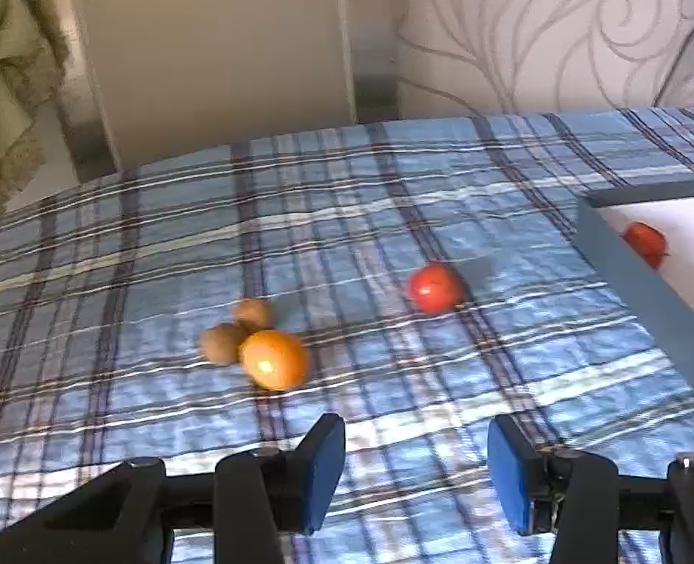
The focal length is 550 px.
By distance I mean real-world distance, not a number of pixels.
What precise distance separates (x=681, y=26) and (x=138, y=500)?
2.779 feet

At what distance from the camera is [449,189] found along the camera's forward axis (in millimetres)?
456

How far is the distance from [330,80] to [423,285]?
35.4 centimetres

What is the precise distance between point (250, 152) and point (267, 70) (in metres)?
0.142

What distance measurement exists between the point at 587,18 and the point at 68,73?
0.639 metres

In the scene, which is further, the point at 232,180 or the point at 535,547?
the point at 232,180

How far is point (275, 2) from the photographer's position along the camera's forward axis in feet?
1.736

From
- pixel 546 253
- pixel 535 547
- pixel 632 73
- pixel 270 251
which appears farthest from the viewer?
pixel 632 73

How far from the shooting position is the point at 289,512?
100 millimetres

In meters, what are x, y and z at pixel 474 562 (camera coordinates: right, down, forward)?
(0.048, 0.111, 0.194)

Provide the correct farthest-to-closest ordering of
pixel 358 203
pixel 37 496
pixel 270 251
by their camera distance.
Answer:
pixel 358 203 → pixel 270 251 → pixel 37 496

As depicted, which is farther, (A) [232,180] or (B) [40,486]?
(A) [232,180]

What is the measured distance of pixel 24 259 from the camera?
0.445 m

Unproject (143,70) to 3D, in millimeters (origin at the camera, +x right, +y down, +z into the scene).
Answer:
(-230, -232, 549)

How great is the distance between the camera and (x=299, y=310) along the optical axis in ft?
1.149

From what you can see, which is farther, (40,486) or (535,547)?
(40,486)

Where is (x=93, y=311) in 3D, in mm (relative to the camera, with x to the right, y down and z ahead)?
(-189, 20, 377)

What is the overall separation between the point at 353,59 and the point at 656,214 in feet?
1.182

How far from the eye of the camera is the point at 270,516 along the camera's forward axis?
7.8 centimetres

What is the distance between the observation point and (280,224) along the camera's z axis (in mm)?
436

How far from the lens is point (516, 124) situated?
527mm

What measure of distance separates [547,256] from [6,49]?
1.757ft

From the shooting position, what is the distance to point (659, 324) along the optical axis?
272mm
